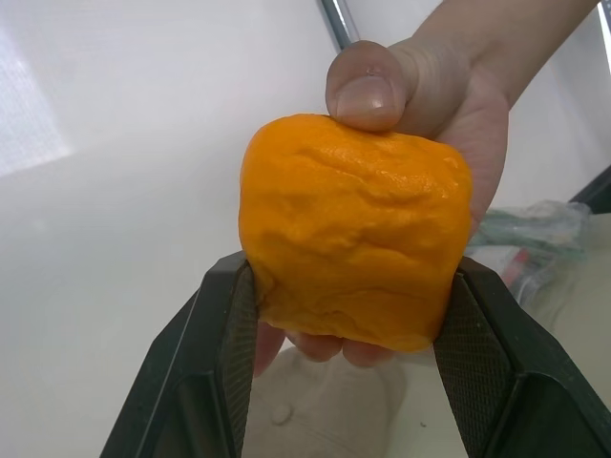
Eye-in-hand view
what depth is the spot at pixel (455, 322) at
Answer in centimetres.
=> Approximately 8.1 centimeters.
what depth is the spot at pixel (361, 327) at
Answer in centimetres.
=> Approximately 8.8 centimeters.
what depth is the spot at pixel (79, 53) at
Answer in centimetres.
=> Approximately 48.7 centimeters.
